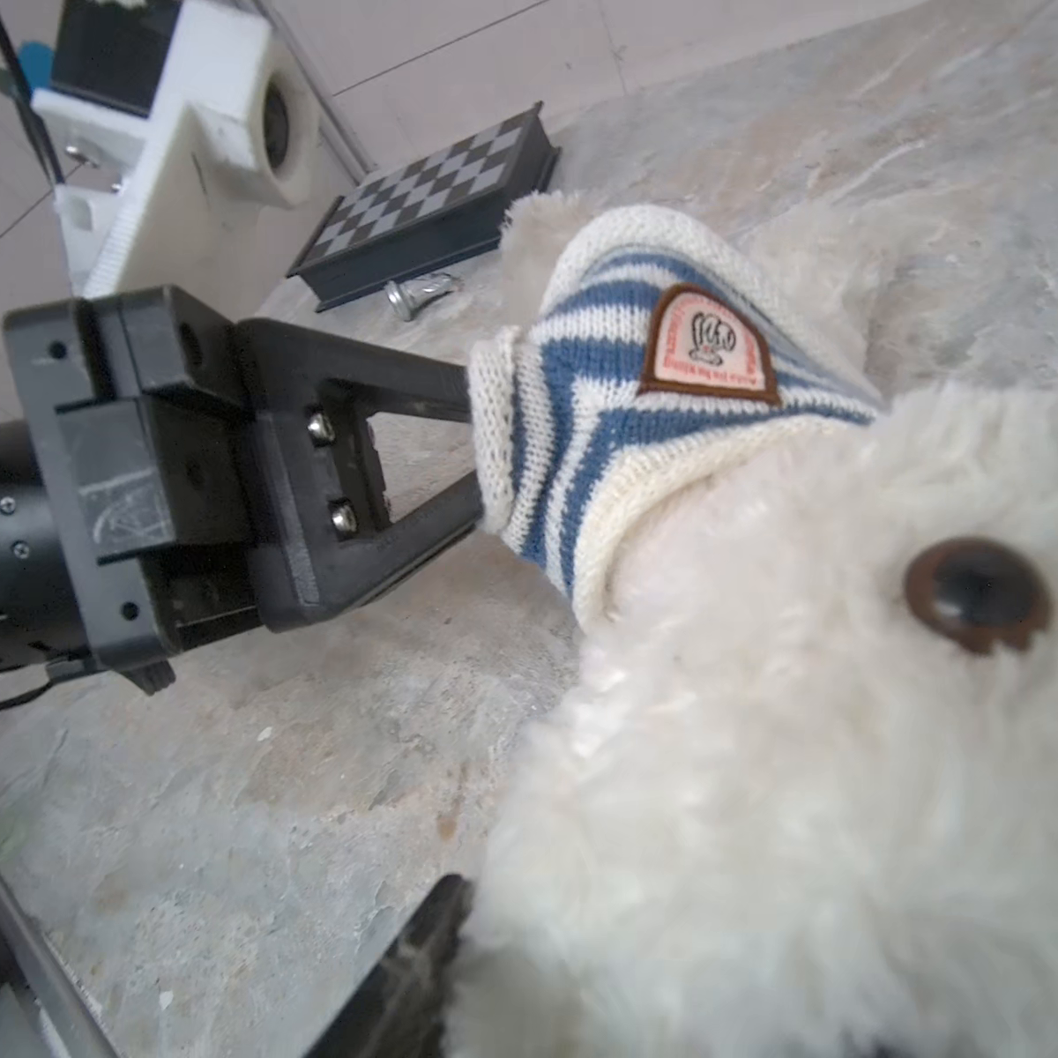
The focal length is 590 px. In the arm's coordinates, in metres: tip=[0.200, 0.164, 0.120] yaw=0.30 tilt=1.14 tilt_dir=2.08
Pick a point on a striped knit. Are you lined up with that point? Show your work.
Striped knit: pixel (585, 450)
Spot straight below the gripper: (750, 965)
Offset right in the picture ≈ 0.002 m
Offset up in the picture ≈ 0.086 m
Picture right, in the arm's axes = (cos(yaw), sin(yaw)) = (cos(0.30), sin(0.30)) = (0.955, 0.296)
Picture up, in the arm's axes = (-sin(yaw), cos(yaw)) = (-0.296, 0.955)
Move = offset right × picture right + offset up × picture up = 0.002 × (0.955, 0.296) + 0.086 × (-0.296, 0.955) = (-0.024, 0.083) m
Target = tip + move = (0.200, 0.164) + (-0.024, 0.083) = (0.176, 0.247) m
Distance to move = √((-0.024)² + 0.083²) = 0.086 m
Lined up (within 0.02 m)? 0.086 ≥ 0.02, so no
